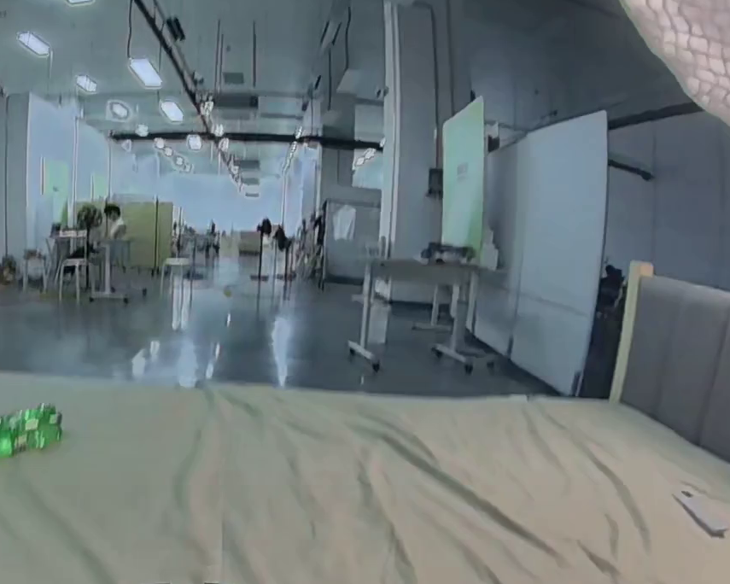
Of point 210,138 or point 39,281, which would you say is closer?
point 39,281

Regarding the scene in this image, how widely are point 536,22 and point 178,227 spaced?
6.419m

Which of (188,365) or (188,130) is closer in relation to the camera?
(188,365)

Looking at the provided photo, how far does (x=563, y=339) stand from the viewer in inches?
124.20

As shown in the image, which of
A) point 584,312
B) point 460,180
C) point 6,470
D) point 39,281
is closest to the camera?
point 6,470

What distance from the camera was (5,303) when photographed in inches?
168.55

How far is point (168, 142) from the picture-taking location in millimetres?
6711

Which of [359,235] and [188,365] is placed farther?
[359,235]

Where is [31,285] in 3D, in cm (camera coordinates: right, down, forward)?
(-423.4, -21.9, 525.4)

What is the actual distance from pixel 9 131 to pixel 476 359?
663.1 centimetres

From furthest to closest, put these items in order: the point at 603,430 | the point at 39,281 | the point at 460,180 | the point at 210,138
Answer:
the point at 210,138 → the point at 39,281 → the point at 460,180 → the point at 603,430

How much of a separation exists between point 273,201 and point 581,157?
5.069m

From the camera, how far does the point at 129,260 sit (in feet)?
19.924

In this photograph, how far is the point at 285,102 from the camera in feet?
24.884

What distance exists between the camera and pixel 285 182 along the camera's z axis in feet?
23.847

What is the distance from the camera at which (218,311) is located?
15.761ft

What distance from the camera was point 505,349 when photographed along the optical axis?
3943 mm

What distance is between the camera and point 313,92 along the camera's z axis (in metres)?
7.626

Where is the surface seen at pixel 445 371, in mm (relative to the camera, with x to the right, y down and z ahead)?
(582, 540, 3463)

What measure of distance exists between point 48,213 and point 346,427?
6905 mm

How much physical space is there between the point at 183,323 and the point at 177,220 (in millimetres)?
2848

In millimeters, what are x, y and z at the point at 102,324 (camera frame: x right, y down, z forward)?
(-2281, 240, 3836)

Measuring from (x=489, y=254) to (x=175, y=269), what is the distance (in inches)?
166.86
